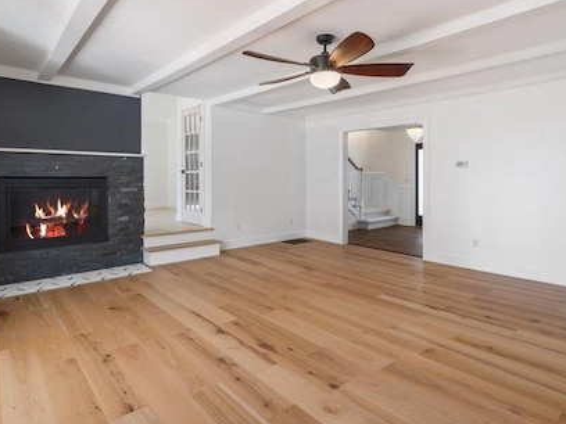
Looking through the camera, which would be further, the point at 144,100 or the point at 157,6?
the point at 144,100

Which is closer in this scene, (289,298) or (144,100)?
(289,298)

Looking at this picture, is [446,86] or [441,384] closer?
[441,384]

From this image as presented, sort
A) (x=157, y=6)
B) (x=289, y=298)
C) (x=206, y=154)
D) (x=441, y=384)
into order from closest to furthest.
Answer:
(x=441, y=384) → (x=157, y=6) → (x=289, y=298) → (x=206, y=154)

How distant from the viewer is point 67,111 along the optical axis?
14.3 feet

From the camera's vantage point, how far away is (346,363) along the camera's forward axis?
7.74 feet

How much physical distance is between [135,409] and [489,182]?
15.4ft

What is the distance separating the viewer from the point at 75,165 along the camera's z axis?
14.3 feet

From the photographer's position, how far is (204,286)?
4000mm

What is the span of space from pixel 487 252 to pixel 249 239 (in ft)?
12.5

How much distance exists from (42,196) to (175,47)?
2.56 metres

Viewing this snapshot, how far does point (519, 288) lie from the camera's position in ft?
12.6

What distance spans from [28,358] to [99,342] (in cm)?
43

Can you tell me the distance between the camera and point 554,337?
106 inches

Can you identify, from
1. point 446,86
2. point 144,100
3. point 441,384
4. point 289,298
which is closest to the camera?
point 441,384

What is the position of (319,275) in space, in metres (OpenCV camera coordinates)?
(0.49, 0.80, 4.42)

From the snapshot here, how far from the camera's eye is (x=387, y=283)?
159 inches

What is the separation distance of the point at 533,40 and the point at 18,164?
5578 mm

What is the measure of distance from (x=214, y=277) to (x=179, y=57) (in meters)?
2.62

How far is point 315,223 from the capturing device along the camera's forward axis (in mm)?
6950

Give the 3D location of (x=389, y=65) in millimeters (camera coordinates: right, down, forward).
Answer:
(923, -1275, 2807)

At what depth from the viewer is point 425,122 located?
5047 millimetres

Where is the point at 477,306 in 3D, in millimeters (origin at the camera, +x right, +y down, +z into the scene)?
(1923, 922, 3319)
